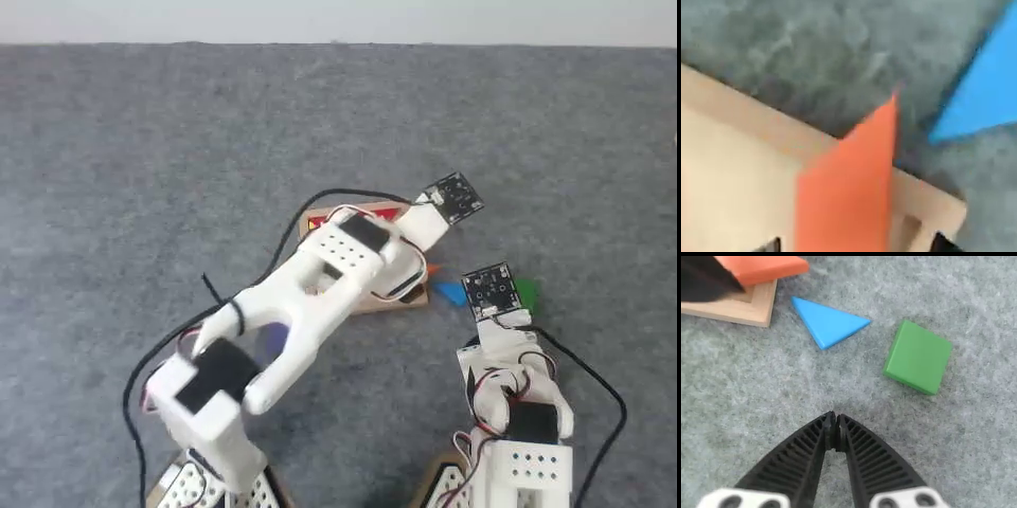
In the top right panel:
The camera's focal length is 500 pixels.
Input: How far off is the square wooden tray at x=734, y=102 from whoever took this picture?
Output: 0.142 m.
Input: What distance separates the orange parallelogram at x=839, y=210 from the camera?
Output: 0.130 m.
Input: Report the point-to-point distance between the square wooden tray at x=734, y=102 and the orange parallelogram at x=839, y=210.
Output: 0.043 m.
Input: How far into the scene is pixel x=972, y=146, counting from the camera?
Output: 0.145 m.
